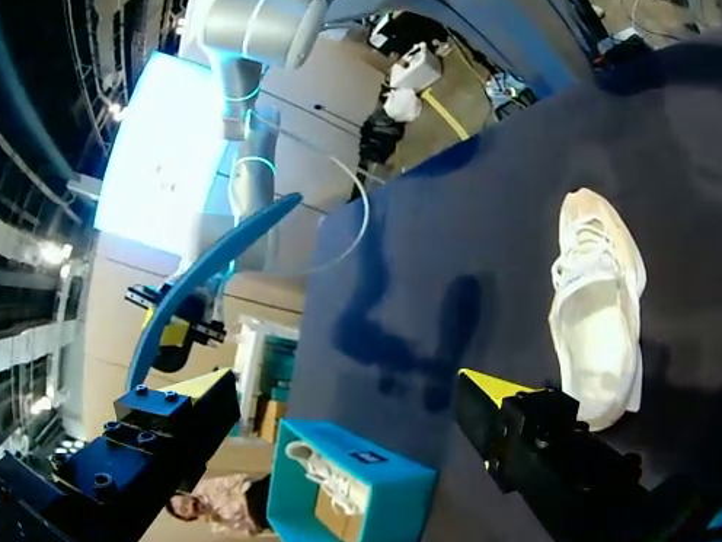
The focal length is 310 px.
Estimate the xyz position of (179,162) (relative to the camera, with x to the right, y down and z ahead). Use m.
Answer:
(-0.966, -0.574, 1.365)

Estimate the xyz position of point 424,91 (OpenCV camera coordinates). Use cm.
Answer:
(53.4, -146.1, 217.5)

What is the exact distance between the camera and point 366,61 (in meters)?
2.543

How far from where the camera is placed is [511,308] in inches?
16.57

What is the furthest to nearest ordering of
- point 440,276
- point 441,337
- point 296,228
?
1. point 296,228
2. point 440,276
3. point 441,337

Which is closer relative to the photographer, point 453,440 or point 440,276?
point 453,440

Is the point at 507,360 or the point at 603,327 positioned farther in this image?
the point at 507,360

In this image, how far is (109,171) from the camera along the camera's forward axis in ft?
3.854

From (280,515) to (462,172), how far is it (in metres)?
0.924

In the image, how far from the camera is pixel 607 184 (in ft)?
1.035

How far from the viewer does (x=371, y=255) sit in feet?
2.580

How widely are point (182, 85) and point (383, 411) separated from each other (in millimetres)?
1701

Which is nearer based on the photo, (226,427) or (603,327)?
(226,427)

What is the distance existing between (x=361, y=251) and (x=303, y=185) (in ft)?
5.348

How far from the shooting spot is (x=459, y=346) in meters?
0.485

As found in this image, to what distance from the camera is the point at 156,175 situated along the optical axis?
133.2cm

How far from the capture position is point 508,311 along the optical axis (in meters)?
0.424

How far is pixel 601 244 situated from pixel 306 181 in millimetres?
2249

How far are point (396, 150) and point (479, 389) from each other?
2.482m

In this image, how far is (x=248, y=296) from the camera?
85.79 inches

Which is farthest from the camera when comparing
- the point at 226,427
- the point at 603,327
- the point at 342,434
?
the point at 342,434

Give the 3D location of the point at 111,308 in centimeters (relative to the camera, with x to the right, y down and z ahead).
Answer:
(-177.6, 29.0, 165.8)
